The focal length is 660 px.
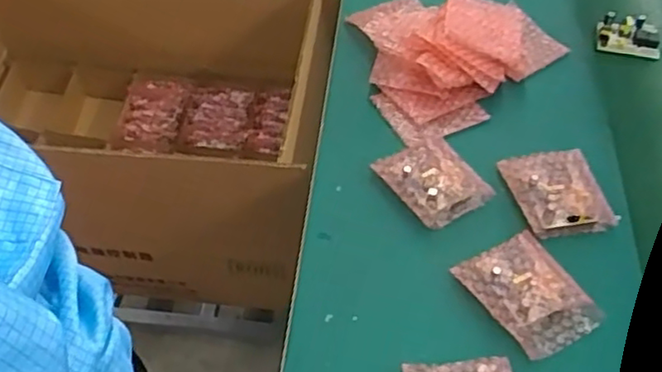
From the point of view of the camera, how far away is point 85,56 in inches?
47.06

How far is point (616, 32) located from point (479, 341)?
0.534m

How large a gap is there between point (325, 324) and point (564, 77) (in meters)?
0.482

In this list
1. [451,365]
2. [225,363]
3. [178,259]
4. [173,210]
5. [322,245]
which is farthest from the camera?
[225,363]

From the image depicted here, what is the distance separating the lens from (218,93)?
3.902 feet

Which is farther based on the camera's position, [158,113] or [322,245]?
[158,113]

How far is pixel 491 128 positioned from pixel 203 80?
1.940 ft

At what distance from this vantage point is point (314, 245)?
28.62 inches

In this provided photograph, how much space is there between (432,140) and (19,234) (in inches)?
21.14

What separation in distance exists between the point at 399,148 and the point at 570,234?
21.6 cm

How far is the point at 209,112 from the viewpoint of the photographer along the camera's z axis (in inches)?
46.06

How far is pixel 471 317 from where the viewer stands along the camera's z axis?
0.644 metres

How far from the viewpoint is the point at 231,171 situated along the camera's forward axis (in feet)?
2.665

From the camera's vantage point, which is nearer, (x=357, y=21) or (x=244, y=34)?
(x=357, y=21)

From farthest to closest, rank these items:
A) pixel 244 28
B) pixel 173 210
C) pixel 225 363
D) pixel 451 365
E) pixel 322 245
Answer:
1. pixel 225 363
2. pixel 244 28
3. pixel 173 210
4. pixel 322 245
5. pixel 451 365

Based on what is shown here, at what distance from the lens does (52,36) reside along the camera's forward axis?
1174mm

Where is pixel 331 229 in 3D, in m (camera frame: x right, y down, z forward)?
(0.000, 0.048, 0.733)

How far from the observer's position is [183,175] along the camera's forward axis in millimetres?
829

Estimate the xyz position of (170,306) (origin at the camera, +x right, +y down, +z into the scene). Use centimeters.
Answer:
(-34.9, 26.3, 144.0)

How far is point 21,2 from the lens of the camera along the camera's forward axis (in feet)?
3.724

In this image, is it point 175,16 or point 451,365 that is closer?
point 451,365

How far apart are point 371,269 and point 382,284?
0.023m

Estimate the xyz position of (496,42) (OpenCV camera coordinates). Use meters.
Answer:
(0.208, -0.180, 0.826)
